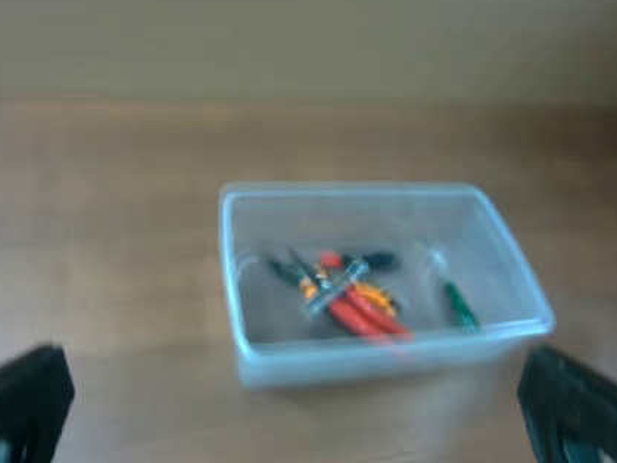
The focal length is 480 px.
> In this image, is the container narrower than 84 mm?
nope
